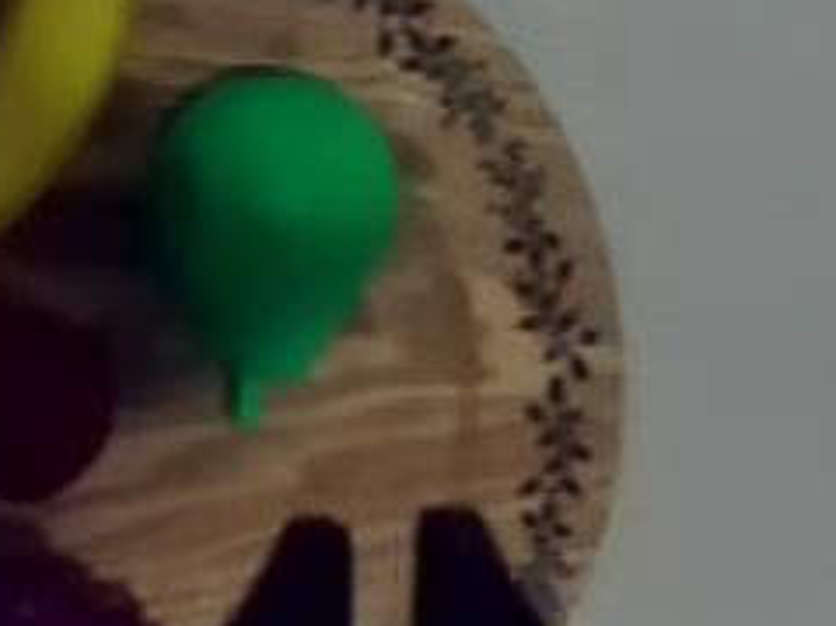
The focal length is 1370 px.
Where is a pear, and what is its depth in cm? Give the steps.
Pixel: (271, 215)
Endpoints: (213, 83), (339, 333)
Size in the image = √((339 - 213)² + (333 - 83)²) = 280 px
Actual size ≈ 7.2 cm
Distance from the camera = focal length · actual size / size in the image = 1370 · 7.2 / 280 = 35.2 cm
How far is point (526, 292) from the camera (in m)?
0.406
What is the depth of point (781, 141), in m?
0.450
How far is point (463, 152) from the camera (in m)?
0.398
